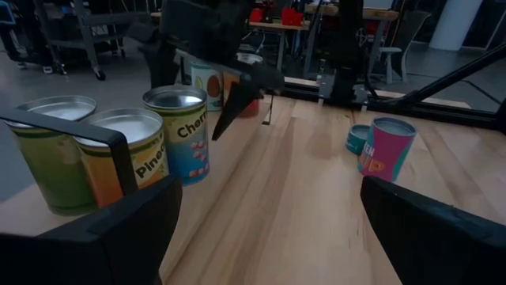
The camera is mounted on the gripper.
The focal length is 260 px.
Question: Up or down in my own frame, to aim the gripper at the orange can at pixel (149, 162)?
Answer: down

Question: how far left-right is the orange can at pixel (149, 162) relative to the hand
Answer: left by 9.8 cm

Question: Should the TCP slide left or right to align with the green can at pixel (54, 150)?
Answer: left

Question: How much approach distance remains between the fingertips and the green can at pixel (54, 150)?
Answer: 10.1 cm

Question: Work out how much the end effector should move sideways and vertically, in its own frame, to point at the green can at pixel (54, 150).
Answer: left by 17.8 cm and down by 2.2 cm

